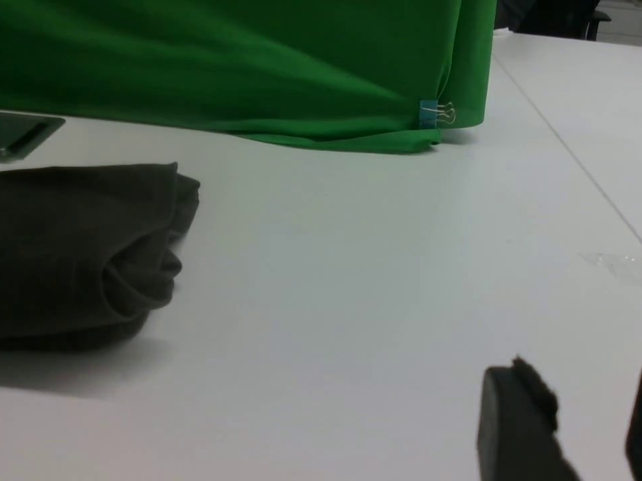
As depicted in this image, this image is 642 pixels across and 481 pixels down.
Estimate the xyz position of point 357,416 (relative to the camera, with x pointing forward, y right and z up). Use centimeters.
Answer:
(32.8, 2.0, -9.6)

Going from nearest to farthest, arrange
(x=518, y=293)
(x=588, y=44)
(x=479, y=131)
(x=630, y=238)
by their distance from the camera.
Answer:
1. (x=518, y=293)
2. (x=630, y=238)
3. (x=479, y=131)
4. (x=588, y=44)

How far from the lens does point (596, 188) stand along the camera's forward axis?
604 millimetres

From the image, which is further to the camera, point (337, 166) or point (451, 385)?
point (337, 166)

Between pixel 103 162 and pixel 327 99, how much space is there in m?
0.23

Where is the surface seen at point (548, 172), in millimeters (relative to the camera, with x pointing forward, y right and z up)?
(635, 242, 73)

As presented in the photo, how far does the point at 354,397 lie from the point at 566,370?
0.14 metres

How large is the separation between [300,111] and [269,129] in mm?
39

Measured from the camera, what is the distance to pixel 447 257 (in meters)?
0.48

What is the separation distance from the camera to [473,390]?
350 mm

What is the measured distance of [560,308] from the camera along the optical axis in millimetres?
423

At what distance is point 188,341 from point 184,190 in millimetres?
179

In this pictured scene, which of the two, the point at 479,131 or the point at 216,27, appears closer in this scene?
the point at 216,27

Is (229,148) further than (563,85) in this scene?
No

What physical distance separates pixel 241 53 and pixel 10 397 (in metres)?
0.42

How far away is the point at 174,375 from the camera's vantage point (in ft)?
1.15

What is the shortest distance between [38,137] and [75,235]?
23.3 cm

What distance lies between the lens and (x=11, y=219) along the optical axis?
0.48 meters

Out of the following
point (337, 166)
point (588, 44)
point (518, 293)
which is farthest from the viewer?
point (588, 44)

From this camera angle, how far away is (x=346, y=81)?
0.64m

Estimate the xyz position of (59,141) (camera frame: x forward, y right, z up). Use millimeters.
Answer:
(621, -258, 98)

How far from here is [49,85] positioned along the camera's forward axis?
2.194 feet

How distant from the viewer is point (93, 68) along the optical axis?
0.65 metres
